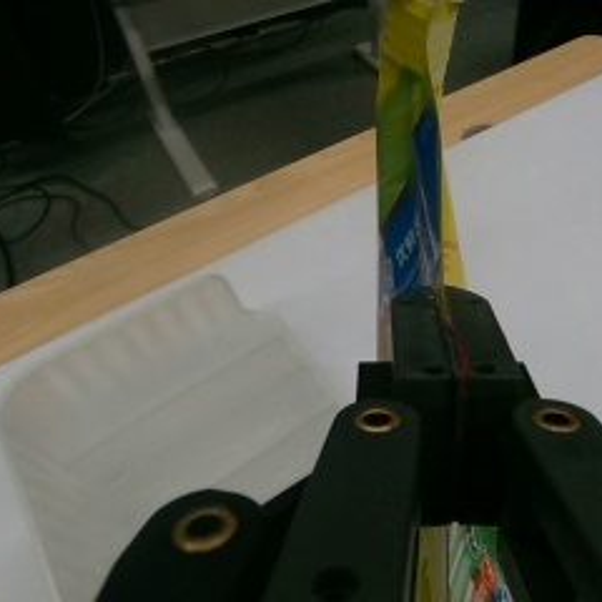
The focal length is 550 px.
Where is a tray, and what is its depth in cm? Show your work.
Pixel: (139, 415)
Endpoints: (23, 507), (299, 347)
Size in the image = sqrt((299 - 23)^2 + (507 - 347)^2) = 319 px
True size ≈ 17.3 cm
Distance = focal length * true size / size in the image = 550 * 17.3 / 319 = 29.8 cm
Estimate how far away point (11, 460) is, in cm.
23.4
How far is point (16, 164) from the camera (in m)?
1.58
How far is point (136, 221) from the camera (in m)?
1.41
